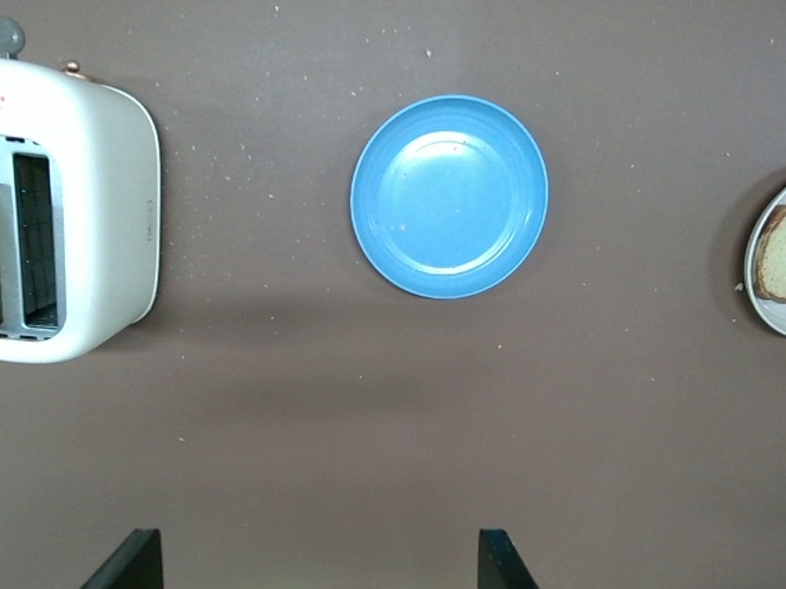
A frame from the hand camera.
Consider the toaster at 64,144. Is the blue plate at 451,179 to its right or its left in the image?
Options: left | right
right
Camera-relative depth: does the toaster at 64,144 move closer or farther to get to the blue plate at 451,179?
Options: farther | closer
farther
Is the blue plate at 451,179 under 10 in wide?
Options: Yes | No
Yes
